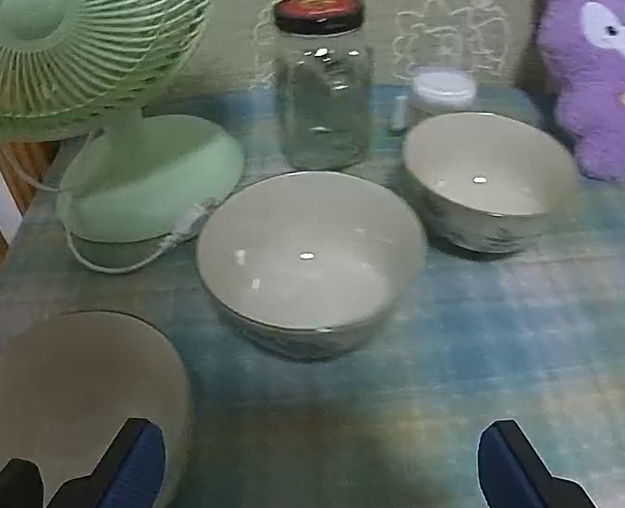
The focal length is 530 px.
By my estimate, the spot at (82, 52) is 256 mm from the camera.
By my estimate, the spot at (143, 495) is 98 mm from the camera.
By my estimate, the spot at (68, 143) is 519 mm from the camera.
By my estimate, the spot at (86, 491) is 82 mm from the camera.
By my estimate, the spot at (18, 15) is 222 mm from the camera.
By my estimate, the spot at (364, 433) is 276 mm from the camera.
In this image, the depth of the spot at (48, 346) is roughly 246 mm.
From the spot at (68, 143) to the spot at (364, 433) it is 437 mm.
